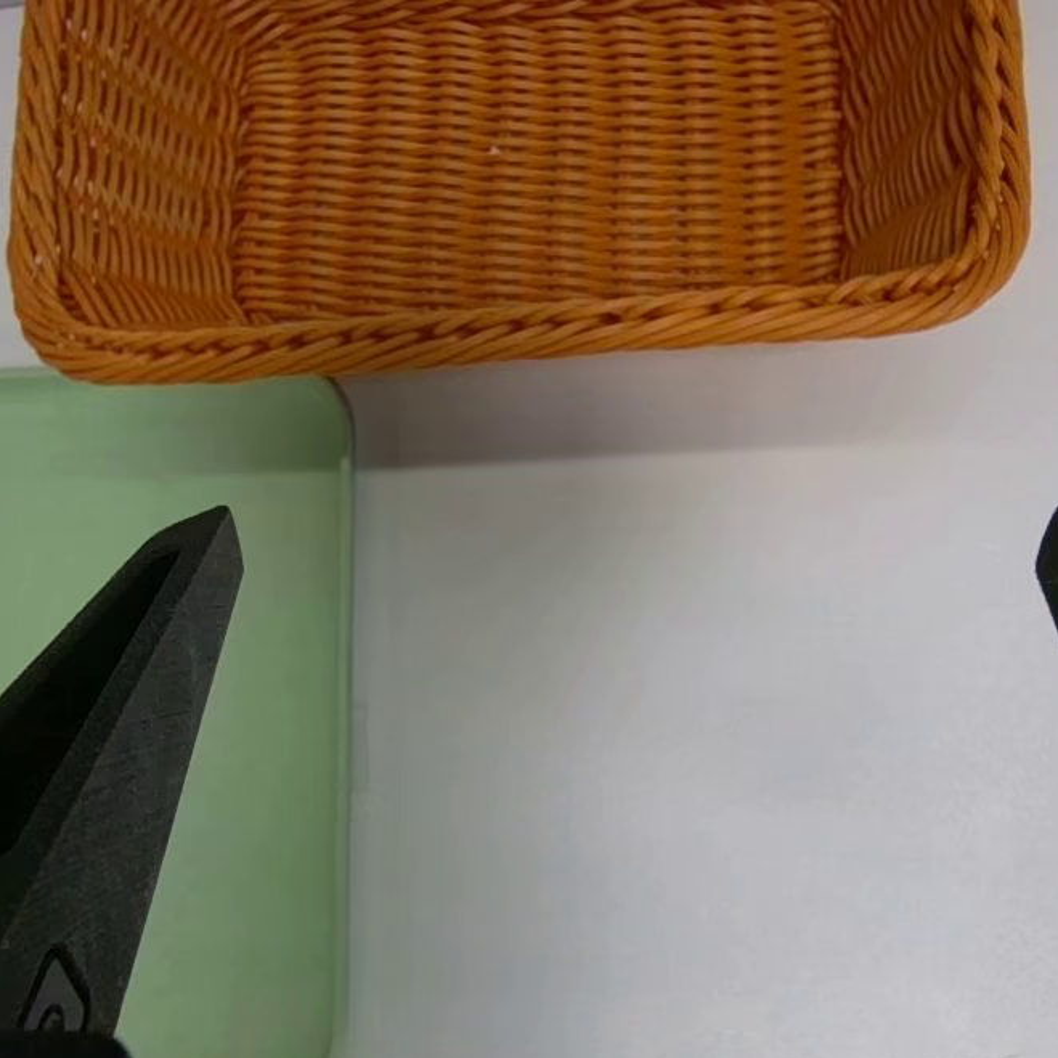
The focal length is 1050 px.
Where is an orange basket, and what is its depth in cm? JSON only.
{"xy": [349, 187], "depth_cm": 39.2}
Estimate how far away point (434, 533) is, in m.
0.378
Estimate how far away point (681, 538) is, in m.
0.366
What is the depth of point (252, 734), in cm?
37.2
